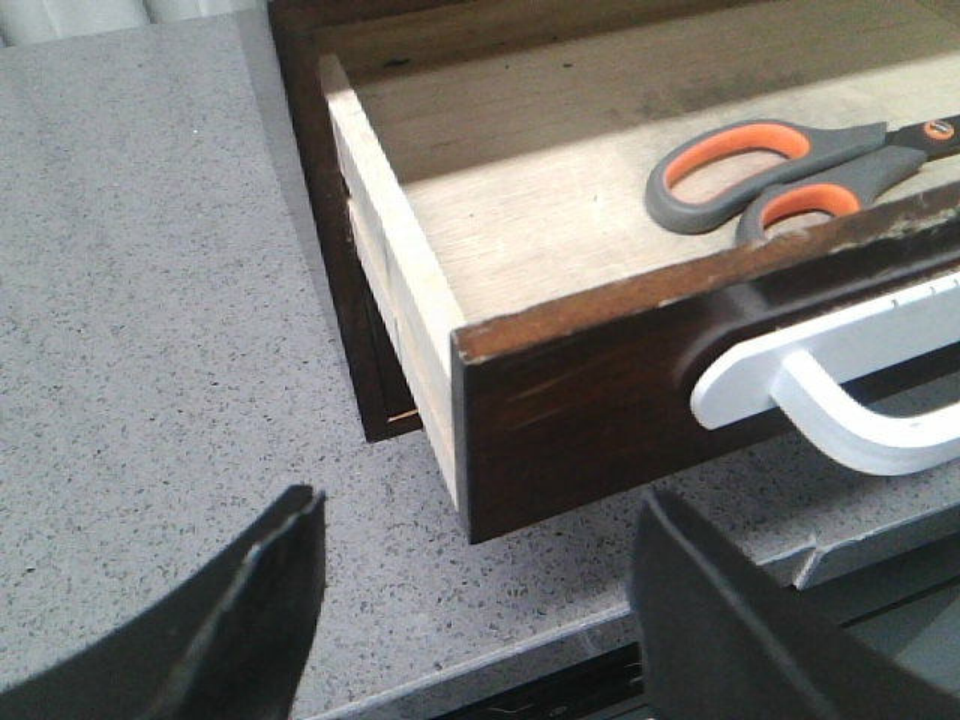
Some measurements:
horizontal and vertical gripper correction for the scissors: right by 130 mm, then up by 31 mm
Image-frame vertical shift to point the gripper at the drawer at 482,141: up
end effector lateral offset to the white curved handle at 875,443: right by 84 mm
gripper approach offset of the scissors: 173 mm
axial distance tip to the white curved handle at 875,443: 40 mm
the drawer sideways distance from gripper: right by 4 mm
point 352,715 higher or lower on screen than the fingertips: lower
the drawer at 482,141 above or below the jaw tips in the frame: above
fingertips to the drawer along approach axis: 212 mm
